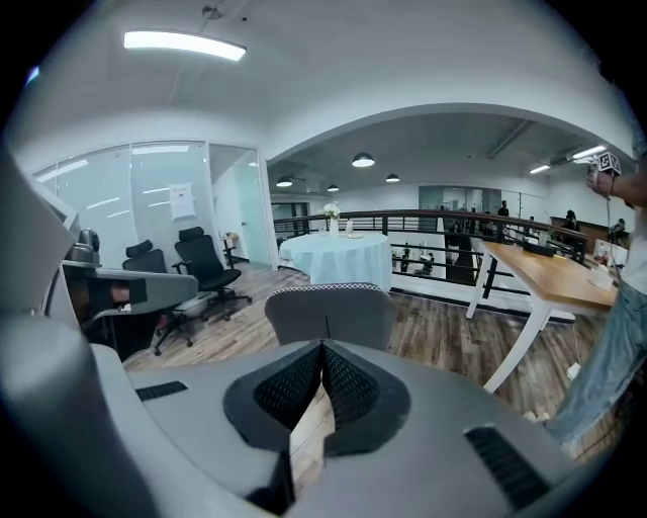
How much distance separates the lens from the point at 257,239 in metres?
3.07

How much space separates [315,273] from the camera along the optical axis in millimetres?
1037

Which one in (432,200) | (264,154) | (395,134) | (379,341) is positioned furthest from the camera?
(432,200)

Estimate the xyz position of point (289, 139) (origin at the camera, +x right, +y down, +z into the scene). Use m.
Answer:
(-0.566, -2.073, 2.093)

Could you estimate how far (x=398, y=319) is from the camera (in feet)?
4.40

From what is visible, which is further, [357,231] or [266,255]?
[266,255]

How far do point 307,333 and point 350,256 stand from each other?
2.194 ft

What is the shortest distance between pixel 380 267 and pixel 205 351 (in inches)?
66.94

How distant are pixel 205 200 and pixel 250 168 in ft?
3.93

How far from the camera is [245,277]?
2.76 m

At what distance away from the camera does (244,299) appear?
76.57 inches

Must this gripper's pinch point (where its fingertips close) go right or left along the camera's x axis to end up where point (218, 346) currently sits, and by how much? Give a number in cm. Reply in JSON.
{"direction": "left", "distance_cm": 96.6}

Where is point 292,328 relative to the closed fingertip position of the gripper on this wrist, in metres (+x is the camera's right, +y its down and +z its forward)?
(-0.080, 0.129, 0.298)

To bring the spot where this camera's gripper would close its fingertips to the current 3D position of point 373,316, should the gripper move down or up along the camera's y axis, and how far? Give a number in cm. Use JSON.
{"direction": "down", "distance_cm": 8.3}

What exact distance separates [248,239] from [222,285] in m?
2.04

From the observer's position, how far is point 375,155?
191.48 inches

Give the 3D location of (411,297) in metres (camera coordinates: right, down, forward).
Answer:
(1.046, 0.408, 1.637)

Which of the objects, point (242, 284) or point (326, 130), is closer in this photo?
point (326, 130)

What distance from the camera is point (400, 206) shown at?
551.2 cm

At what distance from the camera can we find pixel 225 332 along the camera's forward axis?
133.4 centimetres

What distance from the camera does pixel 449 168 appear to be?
12.120 feet

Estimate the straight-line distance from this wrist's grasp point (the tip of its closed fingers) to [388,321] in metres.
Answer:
0.36

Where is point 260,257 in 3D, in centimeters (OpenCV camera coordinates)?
(-140.3, -13.3, 322.6)

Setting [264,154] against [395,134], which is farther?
[395,134]

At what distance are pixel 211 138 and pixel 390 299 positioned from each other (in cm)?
302.8

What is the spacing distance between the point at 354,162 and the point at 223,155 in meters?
2.75

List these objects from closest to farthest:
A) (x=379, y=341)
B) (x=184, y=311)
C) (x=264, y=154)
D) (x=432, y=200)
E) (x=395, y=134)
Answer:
1. (x=379, y=341)
2. (x=184, y=311)
3. (x=264, y=154)
4. (x=395, y=134)
5. (x=432, y=200)
